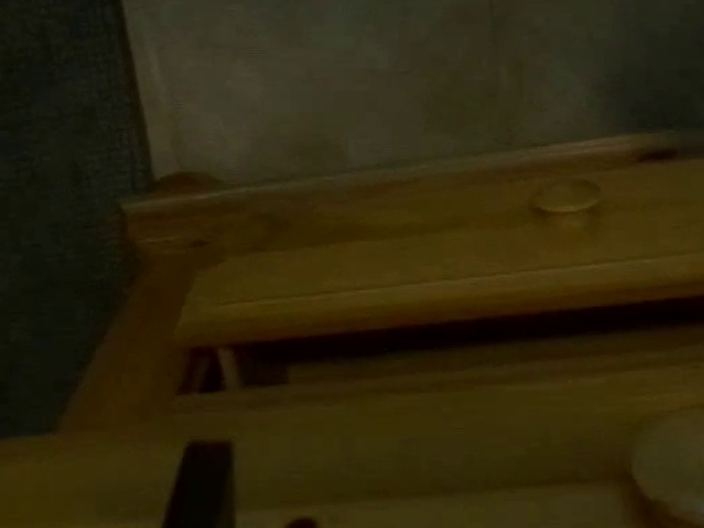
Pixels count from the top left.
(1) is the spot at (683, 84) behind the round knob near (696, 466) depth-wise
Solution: Yep
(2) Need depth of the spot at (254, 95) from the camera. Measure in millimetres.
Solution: The spot at (254, 95) sits about 883 mm away.
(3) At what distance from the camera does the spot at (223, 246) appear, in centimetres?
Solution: About 80.5 cm.
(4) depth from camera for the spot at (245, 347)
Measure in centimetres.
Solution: Approximately 66.3 cm.
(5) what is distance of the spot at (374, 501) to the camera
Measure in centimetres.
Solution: Around 27.3 cm.
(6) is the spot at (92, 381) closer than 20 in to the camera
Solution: Nope
